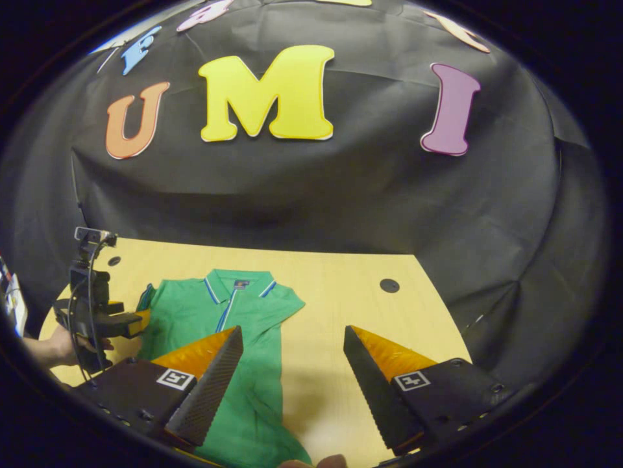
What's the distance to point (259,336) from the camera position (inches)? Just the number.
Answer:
13.1
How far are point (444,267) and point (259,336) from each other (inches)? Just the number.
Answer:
22.7
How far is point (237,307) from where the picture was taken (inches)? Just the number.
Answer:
15.0
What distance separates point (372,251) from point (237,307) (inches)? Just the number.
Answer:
17.3
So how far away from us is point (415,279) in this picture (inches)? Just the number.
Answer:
20.4
